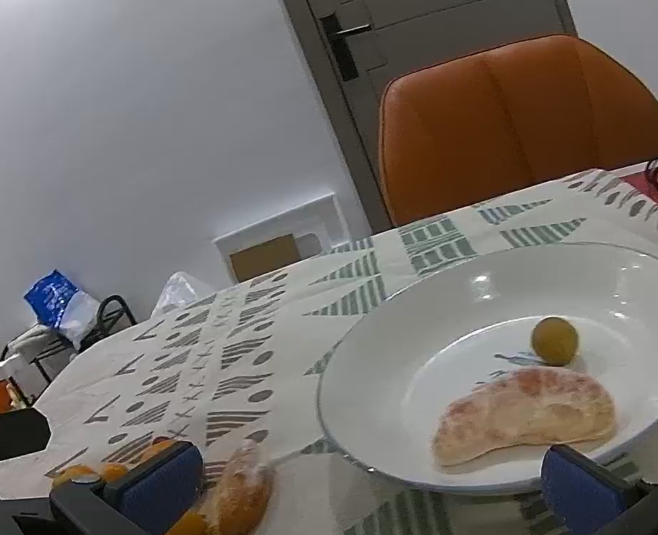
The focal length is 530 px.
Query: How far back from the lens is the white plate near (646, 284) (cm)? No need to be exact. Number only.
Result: 26
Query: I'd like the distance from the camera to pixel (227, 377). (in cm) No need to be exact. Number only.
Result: 41
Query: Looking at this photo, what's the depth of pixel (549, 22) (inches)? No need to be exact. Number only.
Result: 60
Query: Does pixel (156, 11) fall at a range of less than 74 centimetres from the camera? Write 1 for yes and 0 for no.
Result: 0
